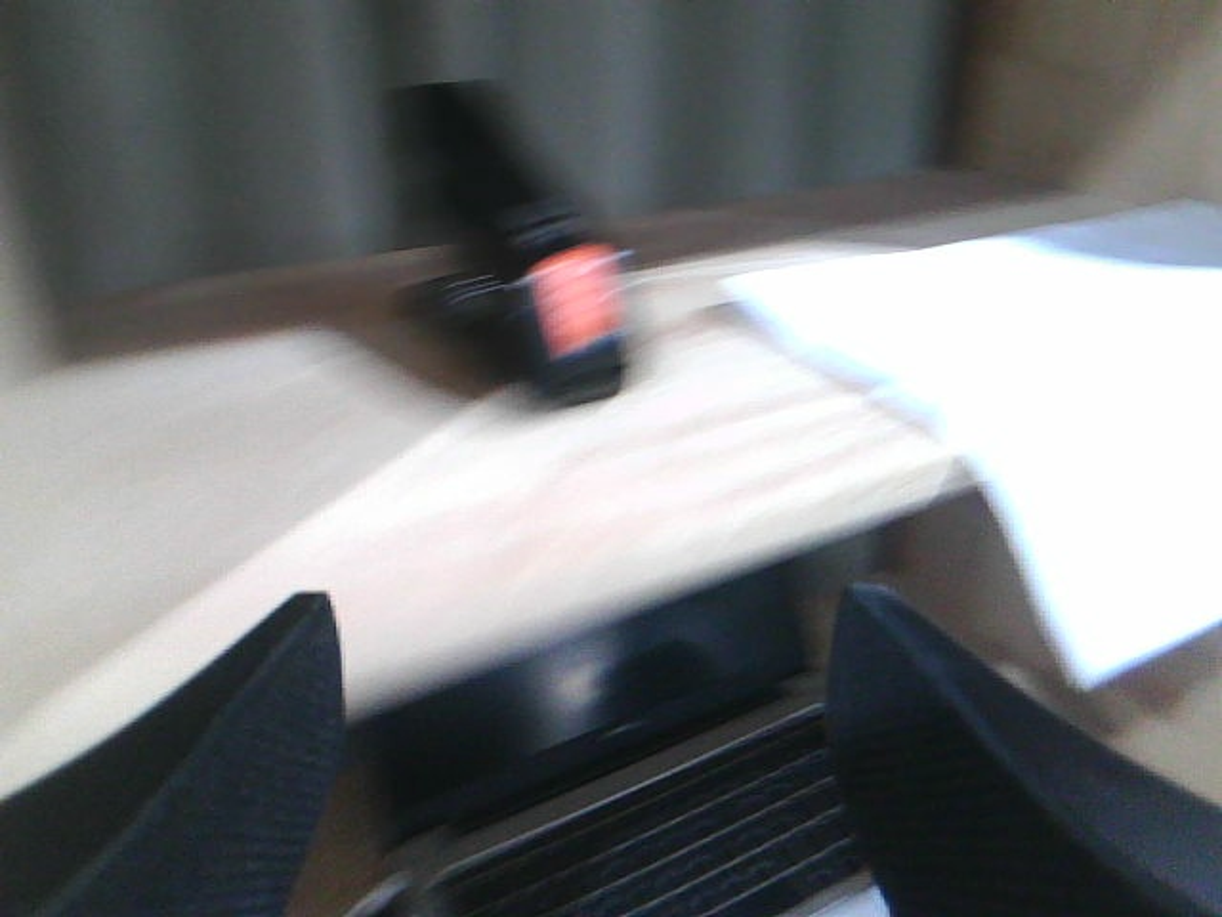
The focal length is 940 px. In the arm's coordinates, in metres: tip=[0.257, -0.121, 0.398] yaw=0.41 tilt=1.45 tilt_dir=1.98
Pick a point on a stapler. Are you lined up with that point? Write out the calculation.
Stapler: at (533, 297)
Spot straight below the gripper: below the picture
Gap right in the picture ≈ -0.014 m
Gap up in the picture ≈ 0.200 m
Picture right, in the arm's axes = (cos(yaw), sin(yaw)) = (cos(0.41), sin(0.41)) = (0.917, 0.399)
Picture up, in the arm's axes = (-sin(yaw), cos(yaw)) = (-0.399, 0.917)
Move = gap right × picture right + gap up × picture up = -0.014 × (0.917, 0.399) + 0.200 × (-0.399, 0.917) = (-0.093, 0.178) m
Goal = tip + move = (0.257, -0.121) + (-0.093, 0.178) = (0.164, 0.057) m
Distance to move = √((-0.093)² + 0.178²) = 0.201 m
Lined up (within 0.02 m)? 0.201 ≥ 0.02, so no
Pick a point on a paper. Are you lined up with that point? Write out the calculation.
Paper: at (1032, 404)
Spot straight below the gripper: below the picture
Gap right in the picture ≈ 0.150 m
Gap up in the picture ≈ 0.182 m
Picture right, in the arm's axes = (cos(yaw), sin(yaw)) = (cos(0.41), sin(0.41)) = (0.917, 0.399)
Picture up, in the arm's axes = (-sin(yaw), cos(yaw)) = (-0.399, 0.917)
Move = gap right × picture right + gap up × picture up = 0.150 × (0.917, 0.399) + 0.182 × (-0.399, 0.917) = (0.065, 0.227) m
Goal = tip + move = (0.257, -0.121) + (0.065, 0.227) = (0.322, 0.106) m
Distance to move = √(0.065² + 0.227²) = 0.236 m
Lined up (within 0.02 m)? 0.236 ≥ 0.02, so no
